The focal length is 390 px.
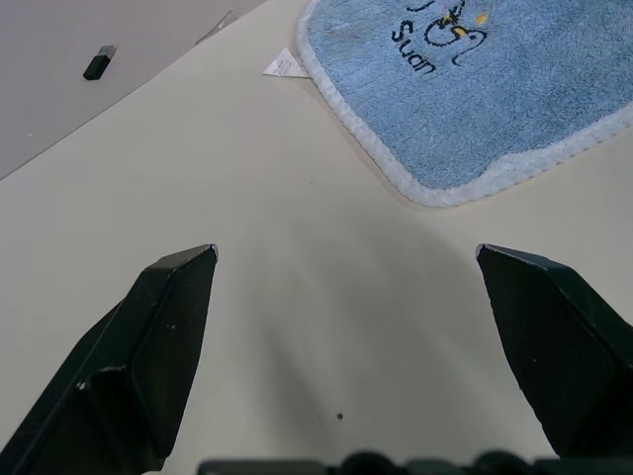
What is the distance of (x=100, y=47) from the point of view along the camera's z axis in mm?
334

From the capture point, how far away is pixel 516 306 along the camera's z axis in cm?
8.6

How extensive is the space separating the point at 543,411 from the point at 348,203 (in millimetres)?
134

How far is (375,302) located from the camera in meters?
0.167

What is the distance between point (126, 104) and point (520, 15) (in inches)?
10.41

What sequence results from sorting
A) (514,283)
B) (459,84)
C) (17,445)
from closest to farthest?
(17,445) → (514,283) → (459,84)

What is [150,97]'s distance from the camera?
0.281m

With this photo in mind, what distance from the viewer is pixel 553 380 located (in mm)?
73

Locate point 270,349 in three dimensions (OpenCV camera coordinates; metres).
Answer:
(-0.020, 0.049, 0.170)

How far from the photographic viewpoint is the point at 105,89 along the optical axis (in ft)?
0.991

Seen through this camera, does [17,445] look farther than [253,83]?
No

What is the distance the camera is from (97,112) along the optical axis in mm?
290

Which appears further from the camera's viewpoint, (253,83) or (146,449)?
(253,83)

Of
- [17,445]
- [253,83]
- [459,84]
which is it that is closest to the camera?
[17,445]

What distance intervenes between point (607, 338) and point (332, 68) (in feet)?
0.711

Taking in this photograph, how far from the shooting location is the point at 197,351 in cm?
8.9

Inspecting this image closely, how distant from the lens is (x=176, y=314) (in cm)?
7.4

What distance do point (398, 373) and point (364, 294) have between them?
36 millimetres

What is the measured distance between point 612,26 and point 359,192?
15.2cm

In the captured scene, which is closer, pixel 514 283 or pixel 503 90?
pixel 514 283

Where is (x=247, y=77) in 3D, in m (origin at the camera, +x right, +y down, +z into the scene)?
(-0.046, -0.109, 0.262)

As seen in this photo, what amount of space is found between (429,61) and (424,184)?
7.9 centimetres

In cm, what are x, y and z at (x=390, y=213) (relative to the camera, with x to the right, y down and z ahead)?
(3.5, -1.2, 18.7)
